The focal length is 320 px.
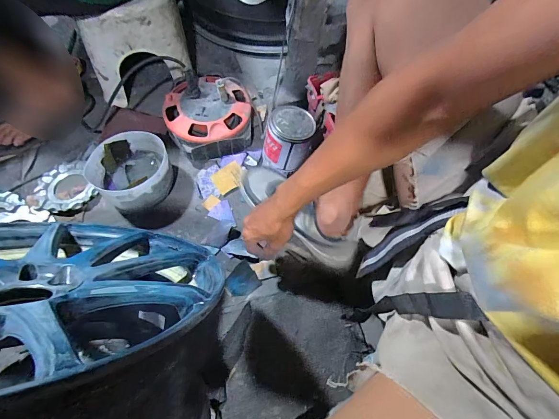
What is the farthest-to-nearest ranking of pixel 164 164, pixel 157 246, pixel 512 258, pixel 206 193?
pixel 206 193 > pixel 164 164 > pixel 157 246 > pixel 512 258

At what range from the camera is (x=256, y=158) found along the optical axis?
75.0cm

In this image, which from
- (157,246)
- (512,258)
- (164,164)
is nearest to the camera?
(512,258)

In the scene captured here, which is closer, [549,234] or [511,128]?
[549,234]

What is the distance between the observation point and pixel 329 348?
58.6cm

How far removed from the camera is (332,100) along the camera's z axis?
71.3 cm

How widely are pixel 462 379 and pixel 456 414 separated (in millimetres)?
39

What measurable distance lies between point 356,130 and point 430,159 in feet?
0.34

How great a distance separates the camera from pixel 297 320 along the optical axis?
0.60 metres

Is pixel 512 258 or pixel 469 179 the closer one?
pixel 512 258

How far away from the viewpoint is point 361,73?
40.5cm

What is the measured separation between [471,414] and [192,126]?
2.176 ft

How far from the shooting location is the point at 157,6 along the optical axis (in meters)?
0.67

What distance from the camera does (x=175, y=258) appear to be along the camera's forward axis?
432 mm

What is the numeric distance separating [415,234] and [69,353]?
1.166ft

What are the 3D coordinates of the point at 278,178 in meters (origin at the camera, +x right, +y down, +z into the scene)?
(-0.003, -0.065, 0.650)

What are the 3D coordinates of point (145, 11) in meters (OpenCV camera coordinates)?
(-0.282, -0.417, 0.663)

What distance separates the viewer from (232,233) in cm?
68.5

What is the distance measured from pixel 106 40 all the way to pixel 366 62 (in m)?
0.58

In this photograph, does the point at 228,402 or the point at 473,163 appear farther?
the point at 228,402

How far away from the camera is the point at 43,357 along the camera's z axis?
8.06 inches

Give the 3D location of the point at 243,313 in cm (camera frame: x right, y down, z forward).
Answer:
(-6.7, 19.7, 59.8)

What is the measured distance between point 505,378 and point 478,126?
0.842 ft
